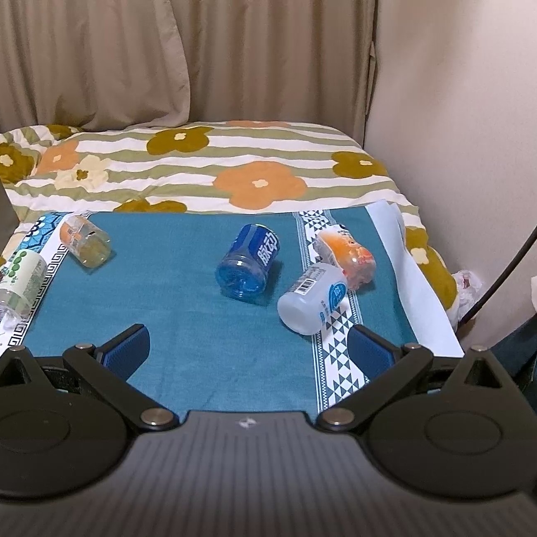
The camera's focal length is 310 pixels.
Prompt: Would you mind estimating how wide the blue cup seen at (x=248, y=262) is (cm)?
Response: 6.1 cm

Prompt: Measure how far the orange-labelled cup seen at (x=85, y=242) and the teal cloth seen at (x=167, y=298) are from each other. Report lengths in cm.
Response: 15.1 cm

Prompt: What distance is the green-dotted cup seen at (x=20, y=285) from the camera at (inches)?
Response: 13.6 in

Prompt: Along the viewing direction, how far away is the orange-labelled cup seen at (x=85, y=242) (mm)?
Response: 411 mm

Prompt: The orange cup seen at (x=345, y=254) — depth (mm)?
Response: 396 mm

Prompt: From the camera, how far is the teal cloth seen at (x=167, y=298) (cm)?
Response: 41.0 cm

